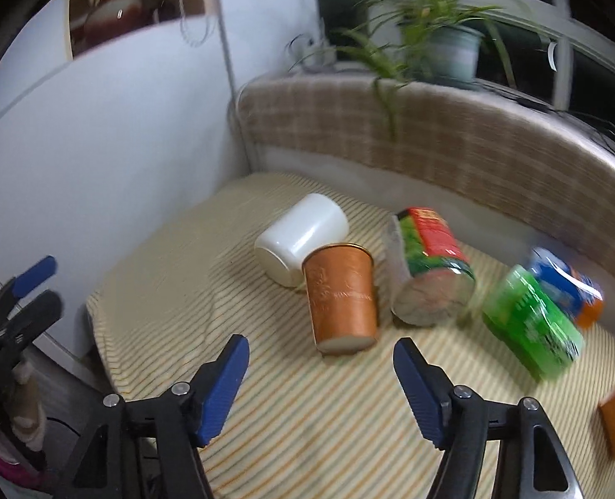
Depth of pixel (x=473, y=127) from the viewer? Reply in plain English.
Close to 236 millimeters.

Depth of pixel (x=508, y=200) from the viewer? Reply in plain English.
Close to 251 millimeters.

Depth of pixel (x=190, y=412) from the viewer? Reply in plain English.
Close to 62 millimeters.

Depth of pixel (x=279, y=171) from the viewer? Reply in plain English.
Close to 548 millimeters.

Depth of pixel (x=379, y=438) from the viewer? Reply in plain English.
Close to 163 millimeters.

Depth of pixel (x=470, y=171) from the viewer? Reply in plain English.
Close to 272 millimeters.

